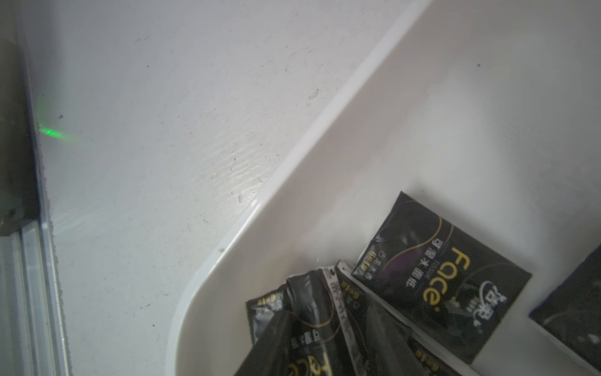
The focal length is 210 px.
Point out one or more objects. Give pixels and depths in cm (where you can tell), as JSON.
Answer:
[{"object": "box wall", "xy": [328, 122]}, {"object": "packets", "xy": [442, 280], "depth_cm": 10.3}]

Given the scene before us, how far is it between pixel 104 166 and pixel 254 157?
15.6 cm

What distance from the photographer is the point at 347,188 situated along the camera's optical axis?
0.132m

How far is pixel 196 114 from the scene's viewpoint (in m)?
0.175

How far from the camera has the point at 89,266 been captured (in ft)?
0.618

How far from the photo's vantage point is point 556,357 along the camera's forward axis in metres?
0.103

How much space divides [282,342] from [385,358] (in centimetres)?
3.6

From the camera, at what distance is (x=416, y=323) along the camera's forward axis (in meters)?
0.105

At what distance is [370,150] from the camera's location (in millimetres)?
131

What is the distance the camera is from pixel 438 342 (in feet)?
0.342

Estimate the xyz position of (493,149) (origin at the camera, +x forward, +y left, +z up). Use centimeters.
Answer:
(11.4, -10.1, 2.2)

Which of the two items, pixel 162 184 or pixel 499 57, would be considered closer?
pixel 499 57

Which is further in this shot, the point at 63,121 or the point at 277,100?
the point at 63,121

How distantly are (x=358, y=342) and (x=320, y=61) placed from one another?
16.0 centimetres

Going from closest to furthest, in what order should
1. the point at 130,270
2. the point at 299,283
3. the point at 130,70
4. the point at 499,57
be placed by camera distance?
1. the point at 299,283
2. the point at 499,57
3. the point at 130,270
4. the point at 130,70

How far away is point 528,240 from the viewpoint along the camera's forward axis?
0.108 m

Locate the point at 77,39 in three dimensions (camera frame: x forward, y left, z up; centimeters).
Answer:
(22.3, 24.4, 15.2)

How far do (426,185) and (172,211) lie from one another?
0.187m
